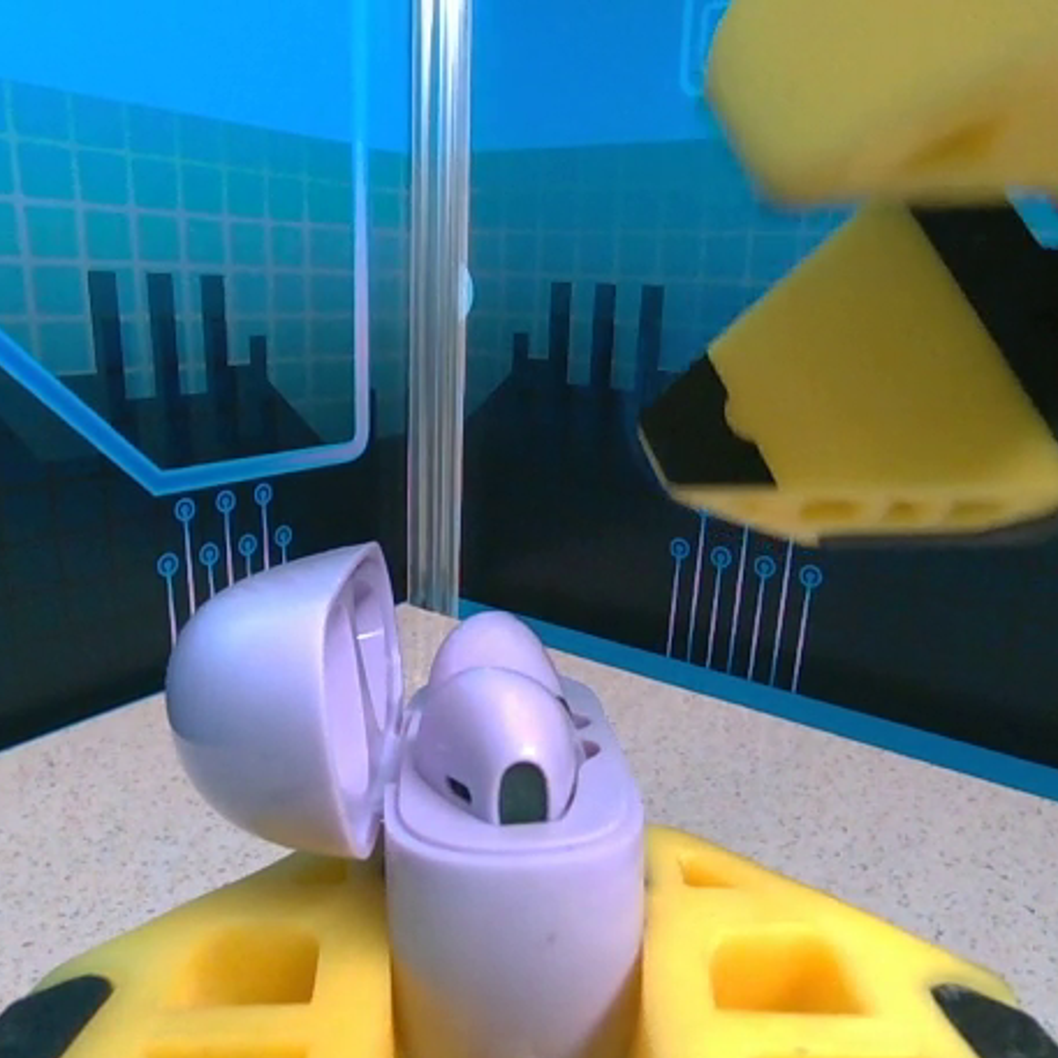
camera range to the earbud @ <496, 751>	6 cm
